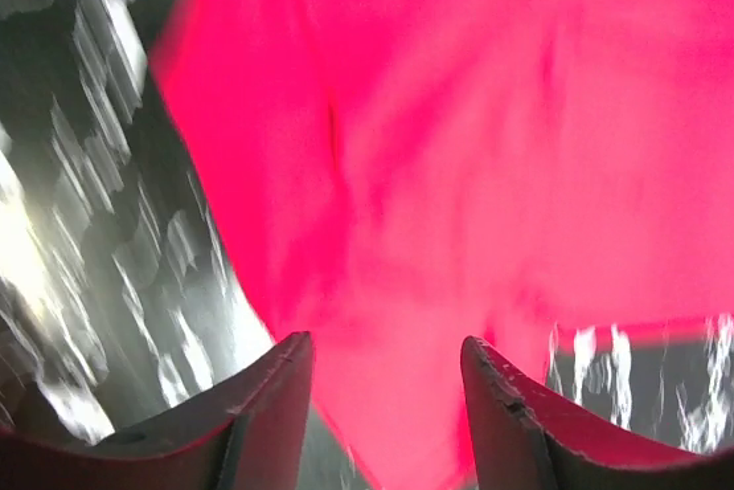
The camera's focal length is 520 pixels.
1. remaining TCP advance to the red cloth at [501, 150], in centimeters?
20.4cm.
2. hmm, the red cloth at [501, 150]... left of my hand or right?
Right.
